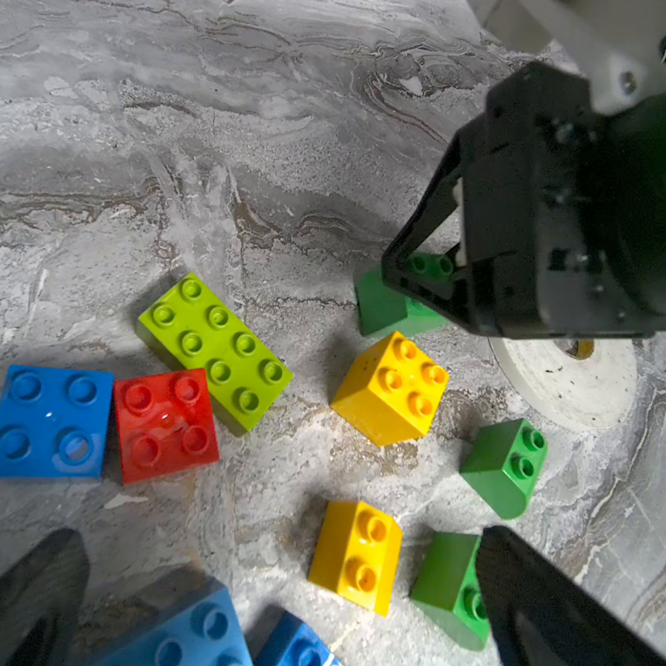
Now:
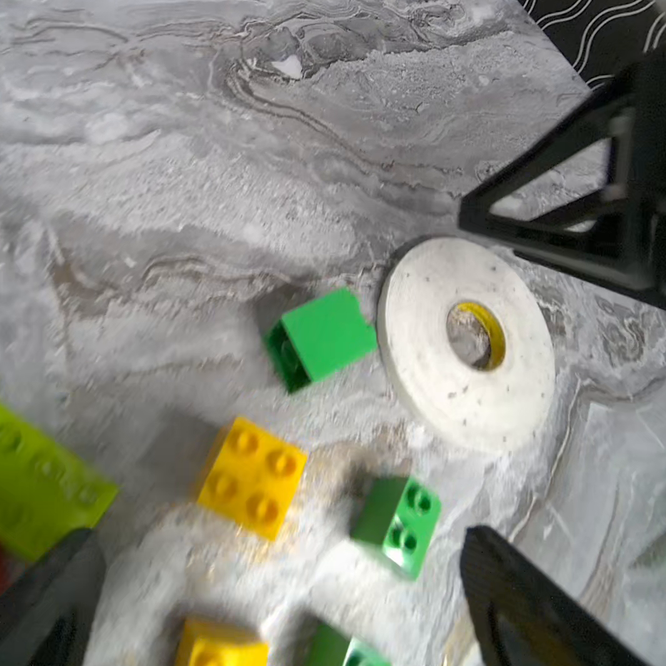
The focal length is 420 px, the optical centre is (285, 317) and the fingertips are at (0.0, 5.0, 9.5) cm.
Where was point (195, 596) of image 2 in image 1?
[336, 487]
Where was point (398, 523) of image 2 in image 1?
[515, 452]
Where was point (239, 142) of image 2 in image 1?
[373, 136]
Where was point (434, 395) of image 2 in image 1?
[534, 368]
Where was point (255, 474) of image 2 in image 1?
[413, 375]
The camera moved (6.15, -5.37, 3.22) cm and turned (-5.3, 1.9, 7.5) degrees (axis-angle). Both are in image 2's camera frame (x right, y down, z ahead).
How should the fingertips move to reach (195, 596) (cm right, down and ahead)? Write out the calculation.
Same point in image 1: (336, 487)
Lens distortion: small
Without the rotation = (336, 487) rotated by (5.3, -1.9, -7.5) degrees = (339, 436)
Parallax in y = 436 - 596 = -160 px
Pixels from centre = 436 - 317 = 119 px
Depth = (focal length * move down - pixels from centre * move ahead) / parallax = (420 * (-5.37) - 119 * 3.22) / (-160) = (-2255.4 - 383.18) / (-160) = -2638.58 / (-160) = 16.5 cm
Right of the camera: about -3.5 cm
Down from the camera: about 10.3 cm
Offset = (right, down, depth) - fingertips = (-3.5, 10.3, 16.5) - (0.0, 5.0, 9.5) = (-3.5, 5.3, 7.0) cm
Would the fingertips close on that exact spot? no
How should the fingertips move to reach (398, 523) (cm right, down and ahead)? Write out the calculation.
Same point in image 1: (515, 452)
Lens distortion: small
Without the rotation = (515, 452) rotated by (5.3, -1.9, -7.5) degrees = (505, 380)
Parallax in y = 380 - 523 = -143 px
Pixels from centre = 380 - 317 = 63 px
Depth = (focal length * move down - pixels from centre * move ahead) / parallax = (420 * (-5.37) - 63 * 3.22) / (-143) = (-2255.4 - 202.86) / (-143) = -2458.26 / (-143) = 17.2 cm
Right of the camera: about 4.6 cm
Down from the camera: about 7.9 cm
Offset = (right, down, depth) - fingertips = (4.6, 7.9, 17.2) - (0.0, 5.0, 9.5) = (4.6, 2.9, 7.7) cm
Would the fingertips close on that exact spot? no
